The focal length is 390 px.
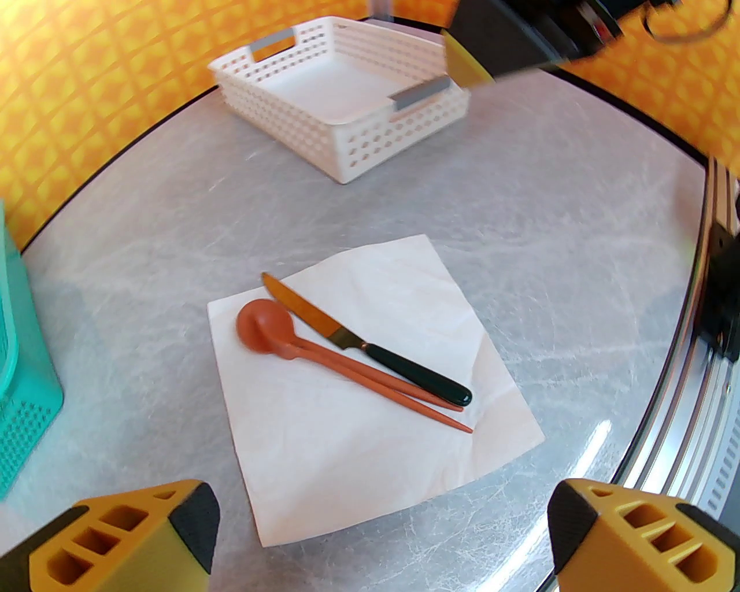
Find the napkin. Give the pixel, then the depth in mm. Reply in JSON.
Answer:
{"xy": [358, 457], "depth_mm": 242}

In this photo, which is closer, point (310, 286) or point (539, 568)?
point (539, 568)

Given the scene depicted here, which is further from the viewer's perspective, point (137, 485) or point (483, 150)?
point (483, 150)

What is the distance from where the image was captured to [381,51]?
442 millimetres

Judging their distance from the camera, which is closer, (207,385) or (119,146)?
(207,385)

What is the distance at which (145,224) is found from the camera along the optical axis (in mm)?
369

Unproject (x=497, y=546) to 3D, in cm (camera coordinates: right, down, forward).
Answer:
(8.1, 15.5, 20.6)

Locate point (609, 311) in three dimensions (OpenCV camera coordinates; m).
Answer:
(0.200, 0.003, 0.283)

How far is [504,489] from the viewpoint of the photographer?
22.6 cm

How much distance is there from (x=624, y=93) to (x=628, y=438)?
22.70 inches

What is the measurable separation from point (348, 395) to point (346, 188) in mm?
203

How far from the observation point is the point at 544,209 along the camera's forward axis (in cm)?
34.0

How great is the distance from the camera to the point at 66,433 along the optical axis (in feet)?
0.83

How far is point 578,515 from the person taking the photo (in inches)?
2.83

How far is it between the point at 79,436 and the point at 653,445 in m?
0.48

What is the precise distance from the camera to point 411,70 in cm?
43.0

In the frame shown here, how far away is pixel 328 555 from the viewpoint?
0.21 metres

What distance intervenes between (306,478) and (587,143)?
1.557 feet
